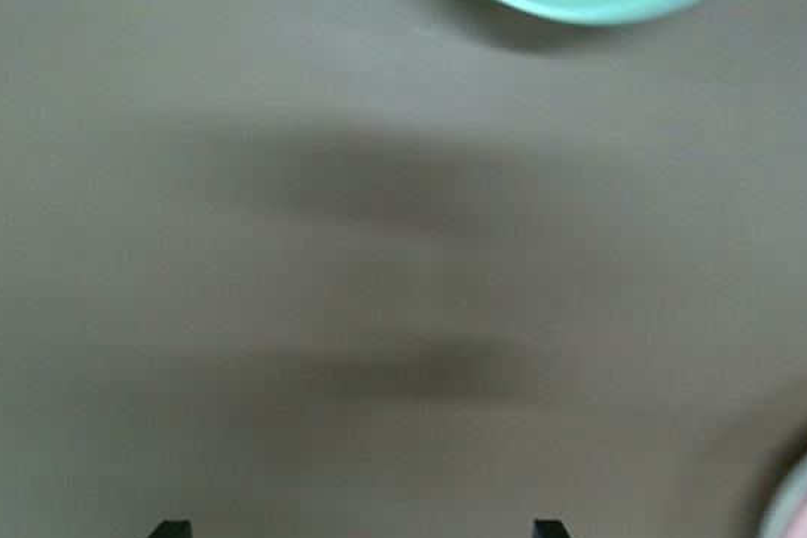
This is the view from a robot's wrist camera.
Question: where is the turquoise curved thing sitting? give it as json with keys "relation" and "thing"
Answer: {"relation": "on", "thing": "grey-brown surface"}

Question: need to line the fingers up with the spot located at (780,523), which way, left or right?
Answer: right

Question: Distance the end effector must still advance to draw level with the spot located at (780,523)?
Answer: 12.0 cm

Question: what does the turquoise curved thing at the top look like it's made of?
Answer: probably plastic

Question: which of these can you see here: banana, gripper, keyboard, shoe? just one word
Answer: gripper

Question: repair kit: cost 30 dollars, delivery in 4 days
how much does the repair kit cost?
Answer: 30 dollars

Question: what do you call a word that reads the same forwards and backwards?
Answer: a palindrome

